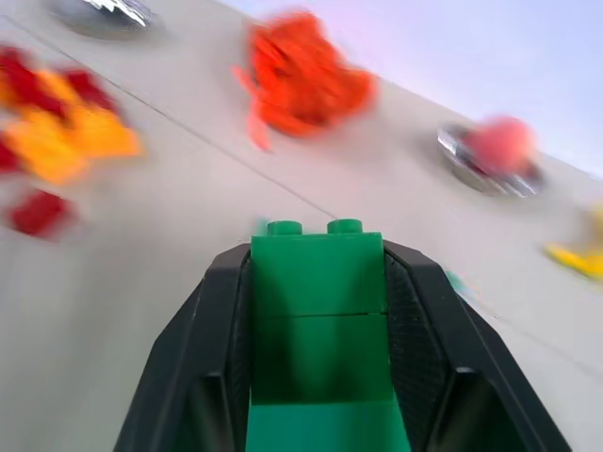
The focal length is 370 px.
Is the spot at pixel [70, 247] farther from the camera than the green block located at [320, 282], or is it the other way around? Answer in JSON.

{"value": "spot at pixel [70, 247]"}

